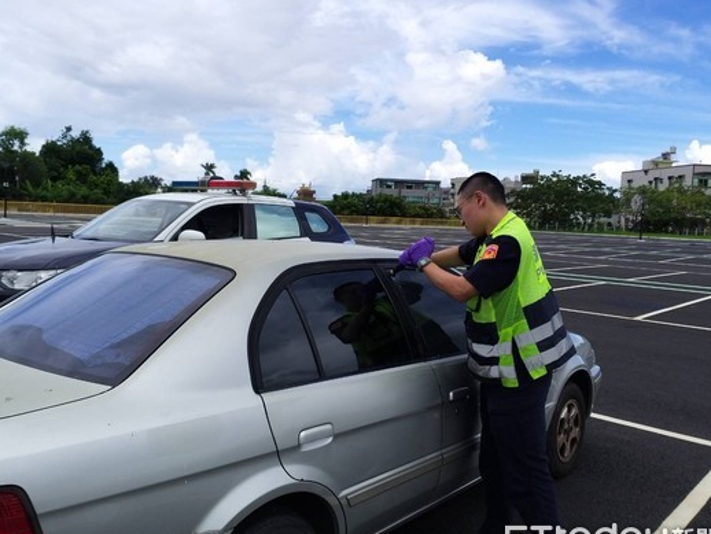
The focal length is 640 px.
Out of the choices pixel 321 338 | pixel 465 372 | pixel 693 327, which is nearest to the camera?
pixel 321 338

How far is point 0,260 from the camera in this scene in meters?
5.36

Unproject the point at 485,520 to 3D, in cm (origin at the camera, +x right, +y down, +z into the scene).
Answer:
(64, 126, 321)

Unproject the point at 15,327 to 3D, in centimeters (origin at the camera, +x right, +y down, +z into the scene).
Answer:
(-139, 25, 261)

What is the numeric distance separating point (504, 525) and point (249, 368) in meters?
1.67

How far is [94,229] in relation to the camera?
662 centimetres

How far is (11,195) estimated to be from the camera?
196 ft

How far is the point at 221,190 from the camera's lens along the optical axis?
7.43 m

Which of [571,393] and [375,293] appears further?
[571,393]

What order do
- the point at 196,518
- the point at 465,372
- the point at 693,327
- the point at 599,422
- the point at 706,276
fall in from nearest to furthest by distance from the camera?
the point at 196,518 → the point at 465,372 → the point at 599,422 → the point at 693,327 → the point at 706,276

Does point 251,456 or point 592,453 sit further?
point 592,453

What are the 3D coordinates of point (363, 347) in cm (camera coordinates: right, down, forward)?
(3, 35, 278)

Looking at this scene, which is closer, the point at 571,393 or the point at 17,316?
the point at 17,316

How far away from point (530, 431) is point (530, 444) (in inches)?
2.2

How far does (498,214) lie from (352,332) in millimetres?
862

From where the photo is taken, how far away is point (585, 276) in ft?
56.8

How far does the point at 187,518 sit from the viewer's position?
1956 mm

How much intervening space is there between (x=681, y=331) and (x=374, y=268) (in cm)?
802

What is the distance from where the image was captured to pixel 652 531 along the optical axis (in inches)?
139

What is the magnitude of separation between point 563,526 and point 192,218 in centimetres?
439

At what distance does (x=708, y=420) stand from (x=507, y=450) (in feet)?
11.1

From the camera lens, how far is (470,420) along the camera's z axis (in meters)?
3.21

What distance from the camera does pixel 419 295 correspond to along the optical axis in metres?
3.30
